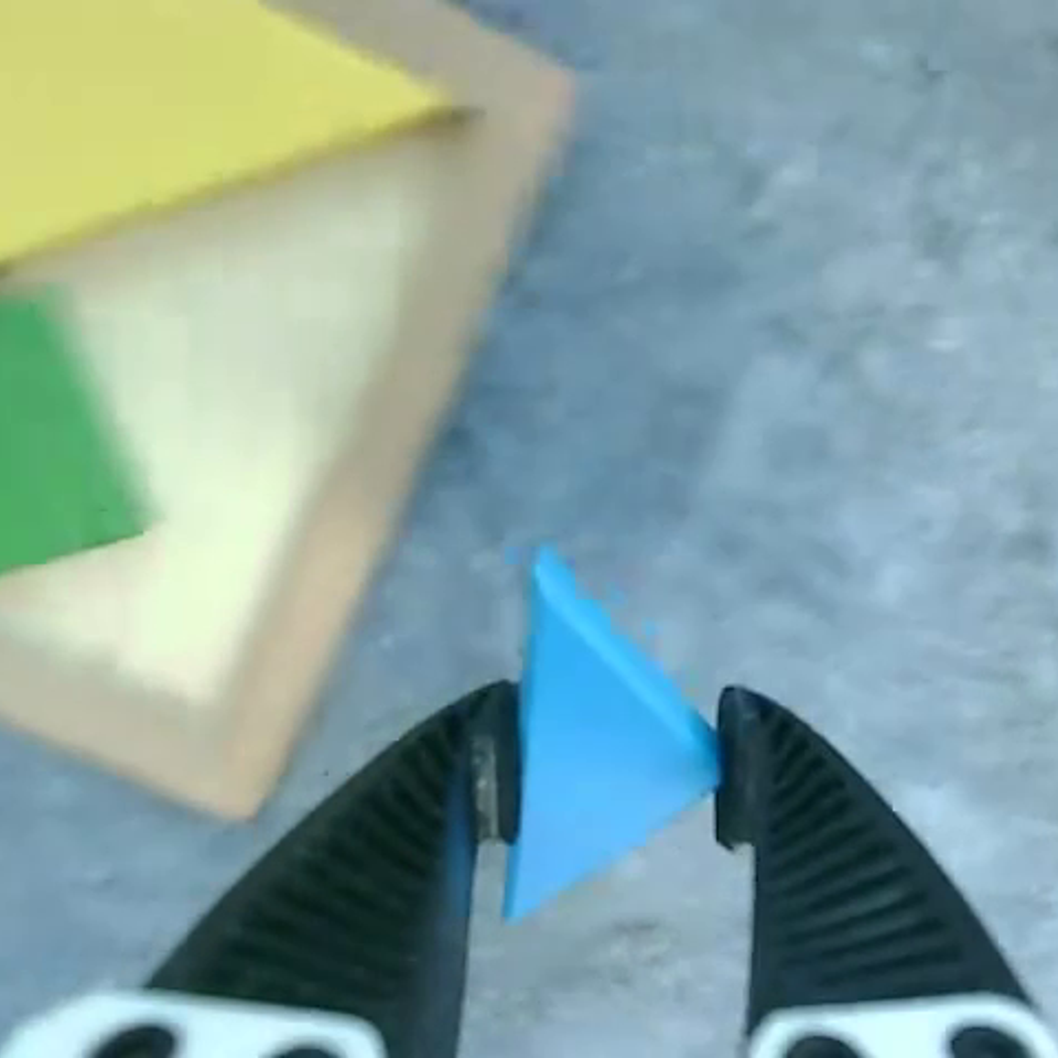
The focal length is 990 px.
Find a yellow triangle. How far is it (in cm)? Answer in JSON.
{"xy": [60, 115], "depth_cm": 12.9}
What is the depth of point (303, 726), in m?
0.154
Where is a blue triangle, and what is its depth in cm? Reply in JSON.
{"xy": [618, 750], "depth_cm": 11.9}
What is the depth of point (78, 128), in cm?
12.9
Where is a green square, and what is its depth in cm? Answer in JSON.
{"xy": [16, 468], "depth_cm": 14.0}
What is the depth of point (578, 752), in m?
0.119
